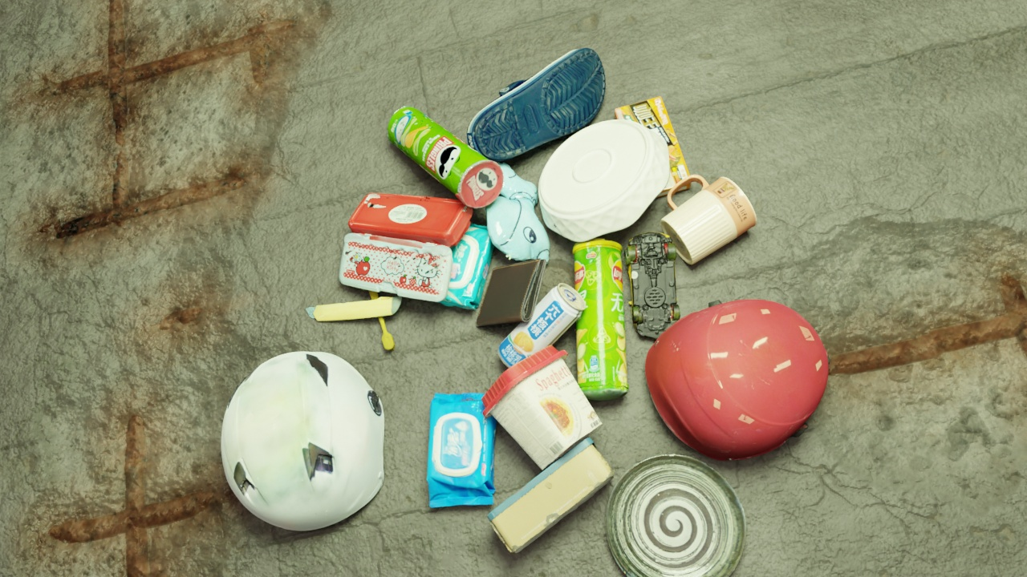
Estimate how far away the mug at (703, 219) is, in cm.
104.4
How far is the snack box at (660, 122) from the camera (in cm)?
111.2
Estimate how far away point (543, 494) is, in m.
0.931
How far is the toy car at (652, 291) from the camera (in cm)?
104.2
